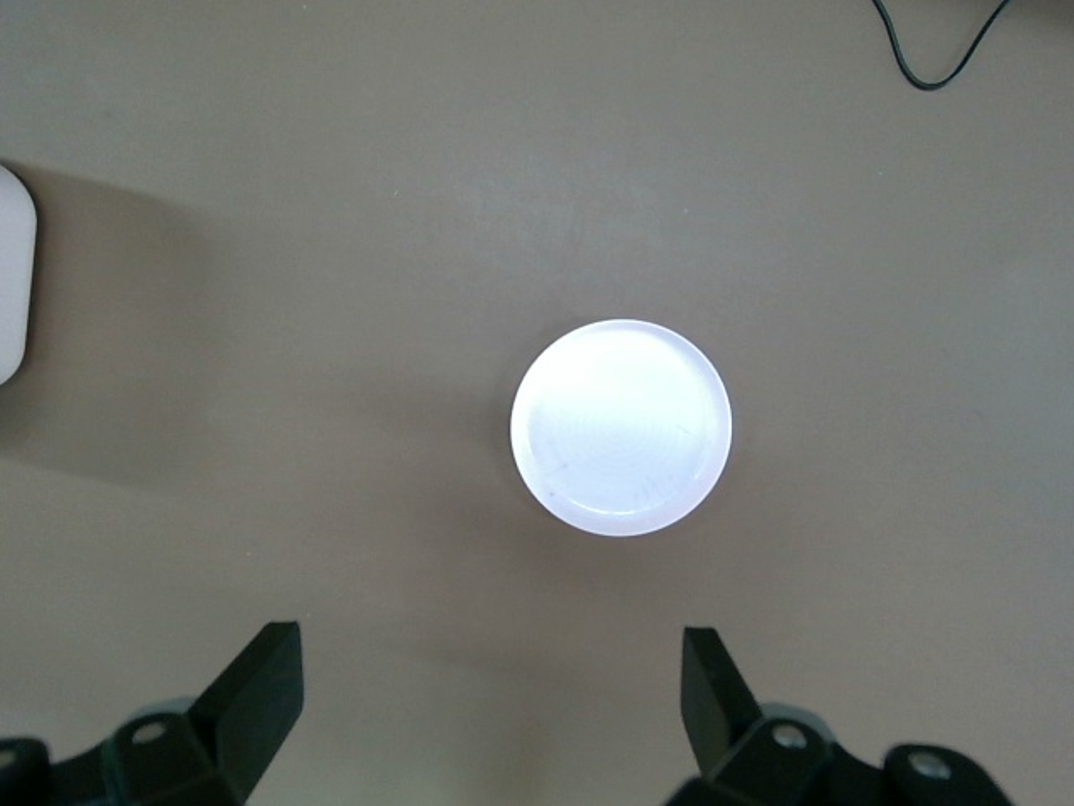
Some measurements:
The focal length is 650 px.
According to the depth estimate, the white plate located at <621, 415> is 22 inches from the camera.
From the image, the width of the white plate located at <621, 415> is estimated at 7 inches.
